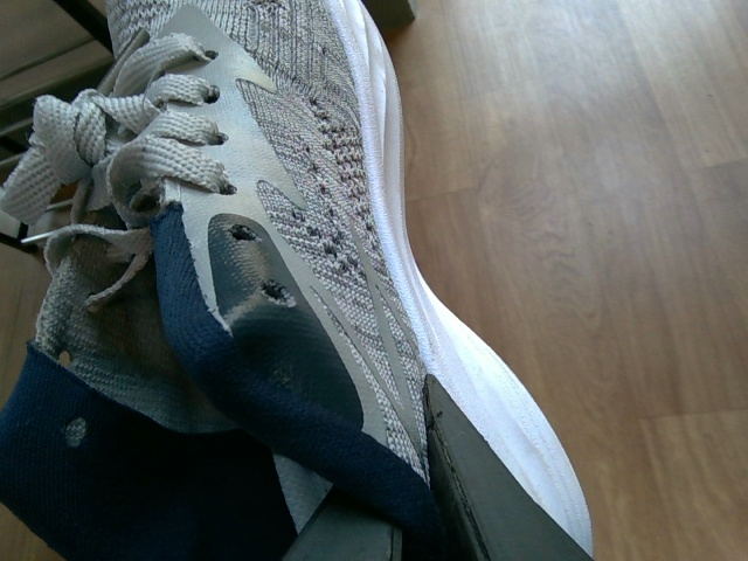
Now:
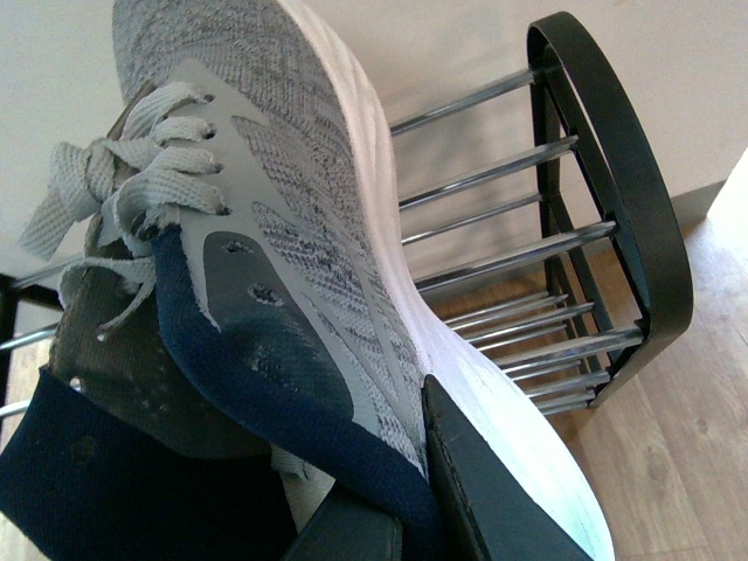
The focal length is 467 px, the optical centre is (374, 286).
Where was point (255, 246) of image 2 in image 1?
moved
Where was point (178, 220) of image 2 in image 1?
moved
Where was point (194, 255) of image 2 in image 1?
moved
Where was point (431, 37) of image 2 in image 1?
out of view
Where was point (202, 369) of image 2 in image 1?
on the gripper
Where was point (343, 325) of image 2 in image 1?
moved
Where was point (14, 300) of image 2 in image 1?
out of view
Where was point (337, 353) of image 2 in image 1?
moved
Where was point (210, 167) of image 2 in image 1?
moved
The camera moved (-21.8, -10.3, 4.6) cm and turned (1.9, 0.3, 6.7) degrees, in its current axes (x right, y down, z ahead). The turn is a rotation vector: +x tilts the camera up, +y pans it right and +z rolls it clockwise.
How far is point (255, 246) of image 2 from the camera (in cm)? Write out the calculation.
Same point in image 1: it moved, so can't triangulate
Depth: about 8.2 cm
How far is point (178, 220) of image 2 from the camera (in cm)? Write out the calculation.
Same point in image 1: it moved, so can't triangulate
Depth: about 7.8 cm
